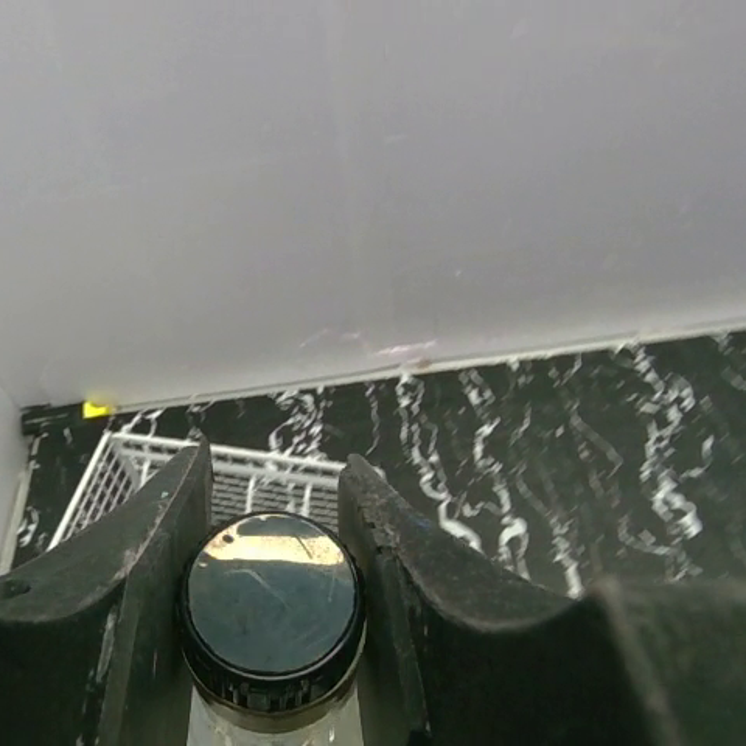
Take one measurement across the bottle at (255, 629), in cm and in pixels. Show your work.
Physical size: about 2.6 cm
Edge pixels: (181, 629), (364, 629)
Apparent size = 364 - 181 = 183 px
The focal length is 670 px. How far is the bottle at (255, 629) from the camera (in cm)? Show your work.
Depth = focal length * physical size / apparent size = 670 * 2.6 / 183 = 9.5 cm
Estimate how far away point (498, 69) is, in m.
0.48
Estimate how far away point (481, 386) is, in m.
0.64
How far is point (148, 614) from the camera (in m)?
0.09
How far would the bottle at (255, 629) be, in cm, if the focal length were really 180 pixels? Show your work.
Depth = focal length * physical size / apparent size = 180 * 2.6 / 183 = 2.6 cm
